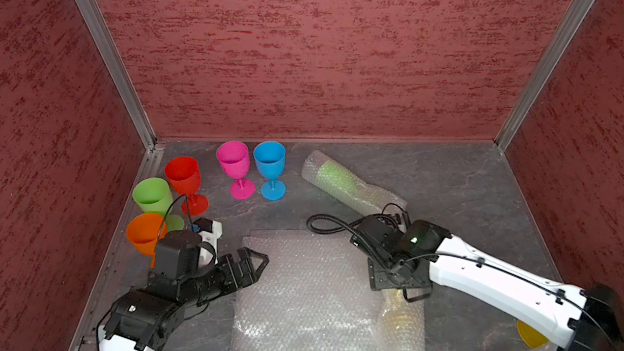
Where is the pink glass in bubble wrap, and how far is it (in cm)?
(234, 158), 99.1 cm
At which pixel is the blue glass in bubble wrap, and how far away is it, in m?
(270, 156), 0.997 m
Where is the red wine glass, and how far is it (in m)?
(183, 176), 0.926 m
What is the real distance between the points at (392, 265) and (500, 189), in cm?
71.6
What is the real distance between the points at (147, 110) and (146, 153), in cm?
16.4
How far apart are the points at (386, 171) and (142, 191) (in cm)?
70.1
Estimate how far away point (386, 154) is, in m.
1.199
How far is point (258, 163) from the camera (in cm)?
96.7
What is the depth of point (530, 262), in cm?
98.2
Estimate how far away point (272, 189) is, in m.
1.097
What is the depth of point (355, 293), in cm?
88.1
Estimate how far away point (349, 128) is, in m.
1.219
